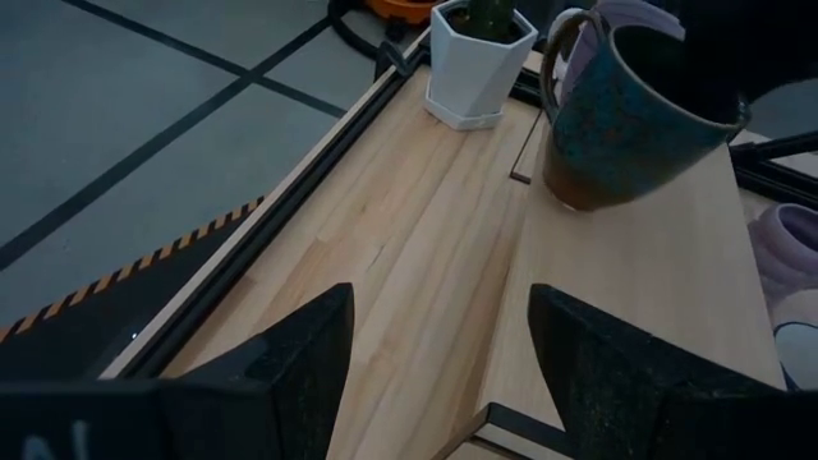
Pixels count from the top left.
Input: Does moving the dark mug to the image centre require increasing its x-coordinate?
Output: no
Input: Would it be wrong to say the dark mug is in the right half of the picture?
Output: no
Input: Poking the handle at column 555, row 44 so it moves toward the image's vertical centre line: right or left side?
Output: right
